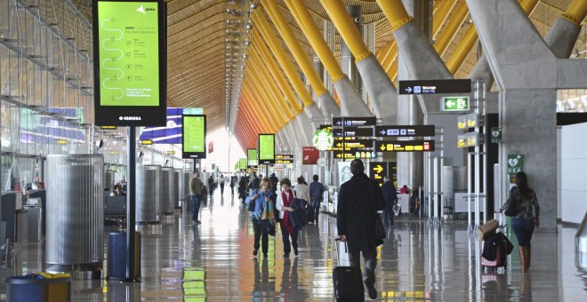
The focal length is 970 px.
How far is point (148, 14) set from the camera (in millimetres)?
12547

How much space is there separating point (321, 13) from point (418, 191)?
24.8 m

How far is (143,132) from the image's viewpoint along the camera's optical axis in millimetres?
37469

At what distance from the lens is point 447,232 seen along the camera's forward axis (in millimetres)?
25359

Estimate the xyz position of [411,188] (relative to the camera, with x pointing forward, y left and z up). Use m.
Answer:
(37.12, -4.49, -1.44)

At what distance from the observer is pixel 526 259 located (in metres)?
14.2

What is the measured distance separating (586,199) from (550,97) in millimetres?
3896

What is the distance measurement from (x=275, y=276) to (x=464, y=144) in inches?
500

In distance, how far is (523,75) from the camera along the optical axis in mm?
24547

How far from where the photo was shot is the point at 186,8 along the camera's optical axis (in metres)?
57.7

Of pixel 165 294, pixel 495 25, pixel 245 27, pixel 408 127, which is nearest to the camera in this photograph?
pixel 165 294

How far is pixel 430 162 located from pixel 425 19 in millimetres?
6165

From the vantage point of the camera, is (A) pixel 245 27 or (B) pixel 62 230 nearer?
(B) pixel 62 230

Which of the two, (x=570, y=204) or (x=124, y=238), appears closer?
(x=124, y=238)

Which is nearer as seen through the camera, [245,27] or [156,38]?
[156,38]

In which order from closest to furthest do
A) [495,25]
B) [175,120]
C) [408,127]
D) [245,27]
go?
[495,25], [408,127], [175,120], [245,27]

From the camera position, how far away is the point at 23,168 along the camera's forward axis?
1100 inches

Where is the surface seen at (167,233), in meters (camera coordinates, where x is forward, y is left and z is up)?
(24.80, 3.20, -2.09)

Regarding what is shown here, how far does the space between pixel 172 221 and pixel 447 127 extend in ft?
31.1

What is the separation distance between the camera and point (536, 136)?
2497 cm

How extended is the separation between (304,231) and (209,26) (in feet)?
145

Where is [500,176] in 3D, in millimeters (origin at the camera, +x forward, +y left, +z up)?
(25062, -5318, -652)

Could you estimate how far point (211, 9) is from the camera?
62.0m
